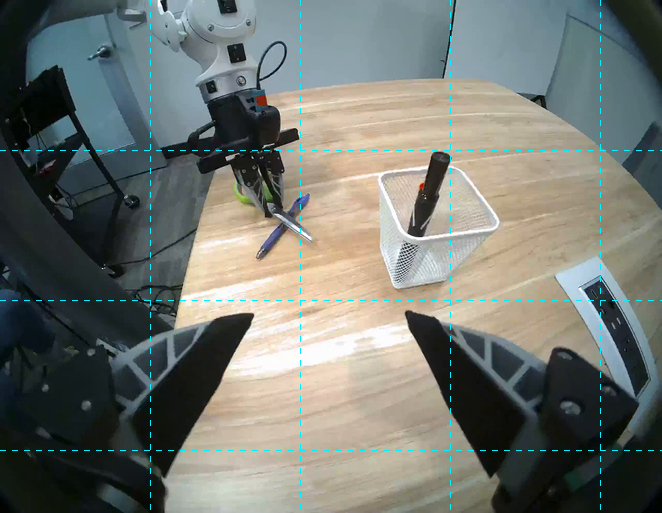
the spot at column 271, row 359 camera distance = 0.254 m.
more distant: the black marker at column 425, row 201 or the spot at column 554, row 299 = The spot at column 554, row 299.
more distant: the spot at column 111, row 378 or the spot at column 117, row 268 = The spot at column 117, row 268.
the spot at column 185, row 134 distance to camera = 1.819 m.
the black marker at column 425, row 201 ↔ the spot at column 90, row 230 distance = 1.819 m.
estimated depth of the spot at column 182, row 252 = 1.299 m.
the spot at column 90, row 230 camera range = 1.266 m.
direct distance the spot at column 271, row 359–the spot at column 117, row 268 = 1.417 m.
